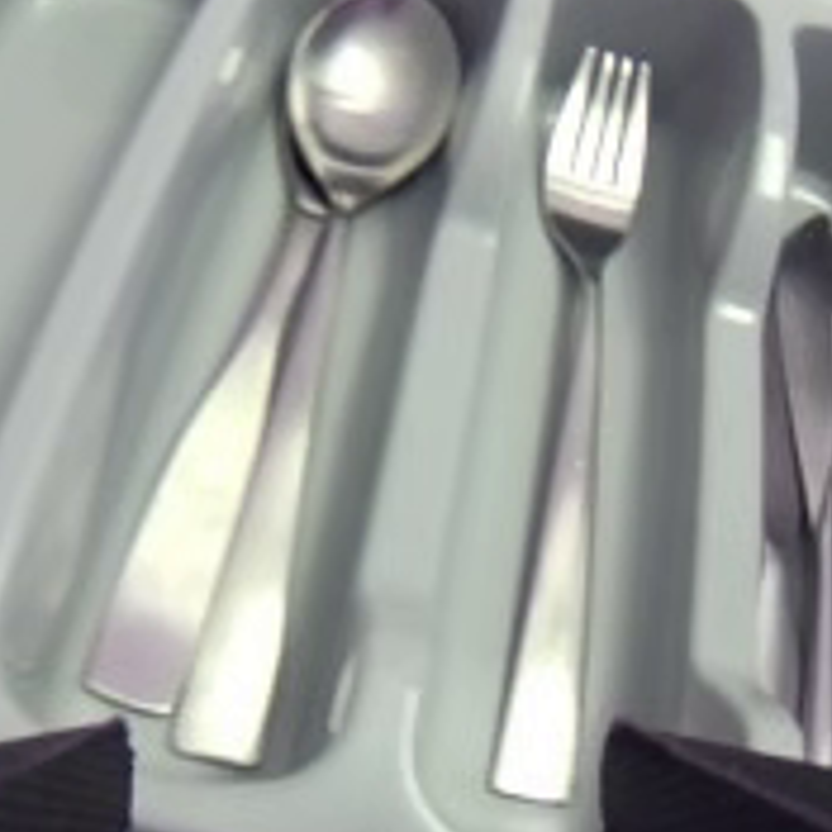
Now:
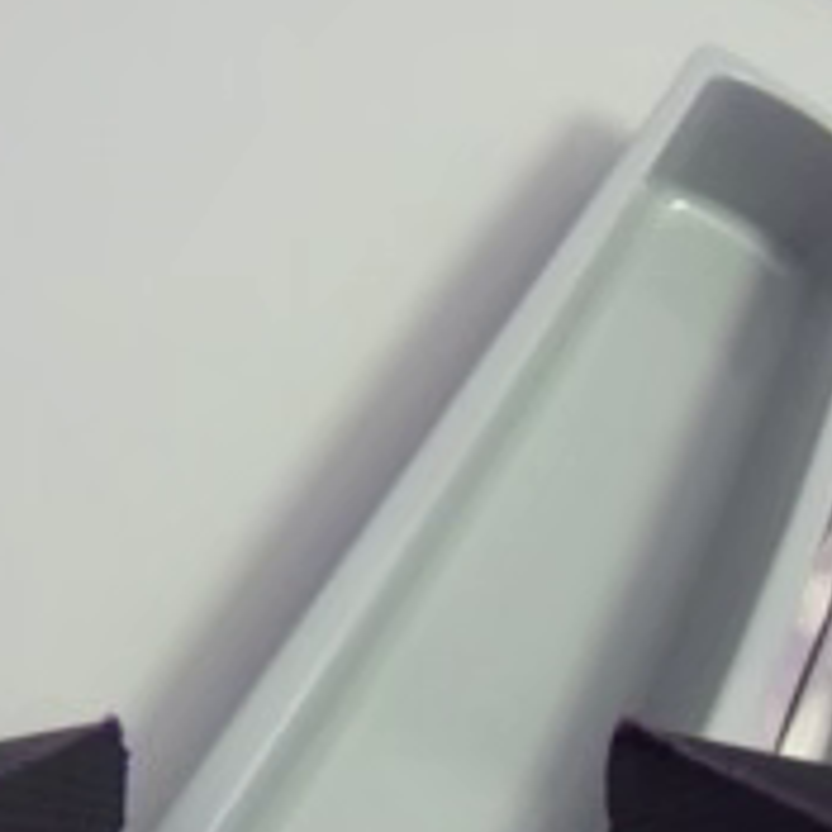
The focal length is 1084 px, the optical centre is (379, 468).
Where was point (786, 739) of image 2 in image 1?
[215, 637]
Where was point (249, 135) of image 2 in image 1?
out of view
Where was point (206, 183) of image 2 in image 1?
out of view
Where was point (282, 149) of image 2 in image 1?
out of view
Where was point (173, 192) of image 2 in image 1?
out of view
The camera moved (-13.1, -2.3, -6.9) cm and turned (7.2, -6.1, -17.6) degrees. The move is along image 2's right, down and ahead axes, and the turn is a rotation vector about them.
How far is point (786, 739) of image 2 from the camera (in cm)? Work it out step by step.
In image 1: (215, 637)
Lens distortion: too large to triangulate
Estimated depth ≈ 26.9 cm
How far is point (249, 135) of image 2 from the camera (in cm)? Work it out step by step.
In image 1: out of view, so can't triangulate
Estimated depth ≈ 34.5 cm
